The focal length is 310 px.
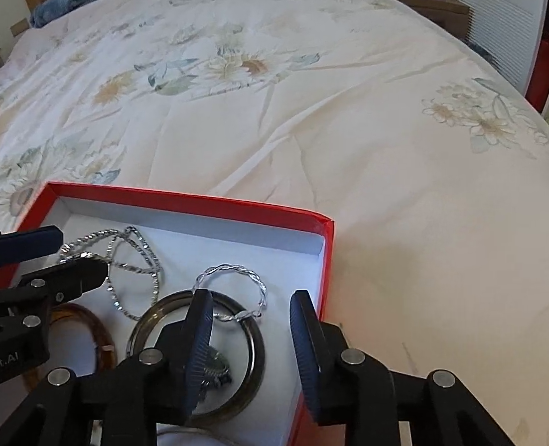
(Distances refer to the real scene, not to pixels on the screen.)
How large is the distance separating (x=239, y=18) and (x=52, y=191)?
510 mm

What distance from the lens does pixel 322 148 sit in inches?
8.47

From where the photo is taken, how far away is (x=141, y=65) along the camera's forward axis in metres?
0.40

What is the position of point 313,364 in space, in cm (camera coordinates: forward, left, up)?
(8.1, -1.2, -4.0)

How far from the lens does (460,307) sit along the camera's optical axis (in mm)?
136

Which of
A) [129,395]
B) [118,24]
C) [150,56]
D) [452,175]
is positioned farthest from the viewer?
[118,24]

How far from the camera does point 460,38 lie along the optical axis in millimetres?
1097

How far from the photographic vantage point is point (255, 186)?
0.20 meters

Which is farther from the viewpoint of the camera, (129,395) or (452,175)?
(452,175)

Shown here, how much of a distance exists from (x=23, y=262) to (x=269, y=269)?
175mm

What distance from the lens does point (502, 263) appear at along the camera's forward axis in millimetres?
143

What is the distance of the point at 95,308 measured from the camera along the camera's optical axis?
0.17 meters

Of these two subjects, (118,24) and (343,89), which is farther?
(118,24)

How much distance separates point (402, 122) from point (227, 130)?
14.4 centimetres

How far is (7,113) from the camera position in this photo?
14.84 inches

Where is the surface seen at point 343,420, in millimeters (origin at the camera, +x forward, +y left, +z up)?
(68, -19, -52)

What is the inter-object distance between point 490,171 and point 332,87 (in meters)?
0.17

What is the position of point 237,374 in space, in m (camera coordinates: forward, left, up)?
(0.139, 0.017, -0.076)

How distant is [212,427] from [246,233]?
108mm

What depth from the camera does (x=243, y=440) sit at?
0.399 ft

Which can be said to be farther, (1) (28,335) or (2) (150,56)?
(2) (150,56)

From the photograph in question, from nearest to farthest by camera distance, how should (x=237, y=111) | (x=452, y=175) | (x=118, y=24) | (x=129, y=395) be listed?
(x=129, y=395) < (x=452, y=175) < (x=237, y=111) < (x=118, y=24)

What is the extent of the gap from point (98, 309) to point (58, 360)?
0.05 metres
